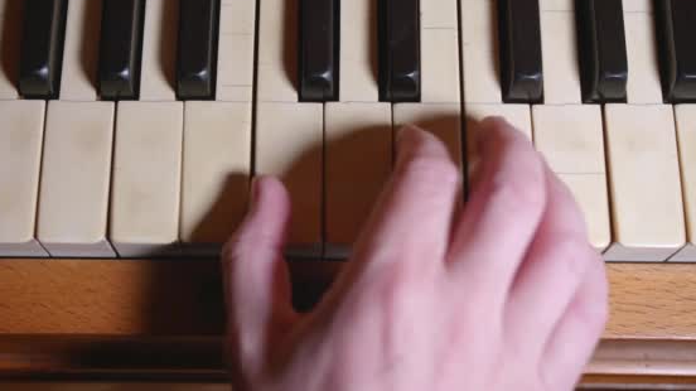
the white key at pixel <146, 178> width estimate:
2 centimetres
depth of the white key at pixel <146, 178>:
40 centimetres
